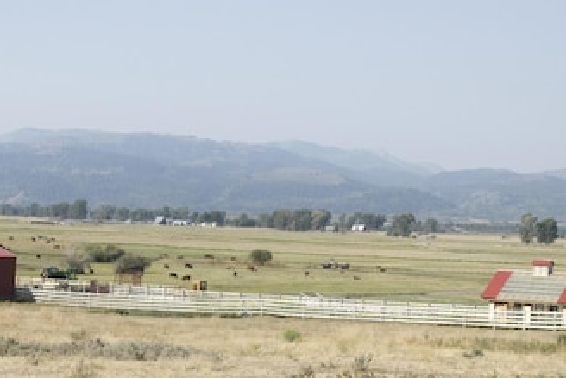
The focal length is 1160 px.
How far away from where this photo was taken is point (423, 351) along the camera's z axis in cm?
4244

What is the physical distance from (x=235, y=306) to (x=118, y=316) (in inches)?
322

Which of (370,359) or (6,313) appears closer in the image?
(370,359)

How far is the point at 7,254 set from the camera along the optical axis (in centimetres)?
6420

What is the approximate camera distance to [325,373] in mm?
33683

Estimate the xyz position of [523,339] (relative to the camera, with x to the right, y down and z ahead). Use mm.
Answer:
(10207, 6396, 50102)

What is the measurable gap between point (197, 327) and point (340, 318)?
11274 millimetres

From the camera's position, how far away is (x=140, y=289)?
66.2m

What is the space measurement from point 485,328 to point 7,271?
26233mm

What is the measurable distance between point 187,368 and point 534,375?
34.2 ft

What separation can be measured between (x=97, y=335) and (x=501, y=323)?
23453 mm

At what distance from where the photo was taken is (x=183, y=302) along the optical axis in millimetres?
62341

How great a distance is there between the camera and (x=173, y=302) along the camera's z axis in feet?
205

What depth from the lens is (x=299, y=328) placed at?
170ft

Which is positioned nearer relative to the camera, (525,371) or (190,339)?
(525,371)

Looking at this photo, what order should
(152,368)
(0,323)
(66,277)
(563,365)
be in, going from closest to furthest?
(152,368) < (563,365) < (0,323) < (66,277)

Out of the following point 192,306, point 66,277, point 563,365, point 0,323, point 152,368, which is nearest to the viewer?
point 152,368

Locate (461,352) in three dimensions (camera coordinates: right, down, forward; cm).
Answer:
(639, 589, 4213)

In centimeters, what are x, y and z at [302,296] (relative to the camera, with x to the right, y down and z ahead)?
(119, 650, 7061)

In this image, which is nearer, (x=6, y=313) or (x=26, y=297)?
(x=6, y=313)

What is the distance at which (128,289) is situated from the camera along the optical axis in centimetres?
6583

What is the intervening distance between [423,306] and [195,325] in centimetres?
1460

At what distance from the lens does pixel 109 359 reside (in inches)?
1350
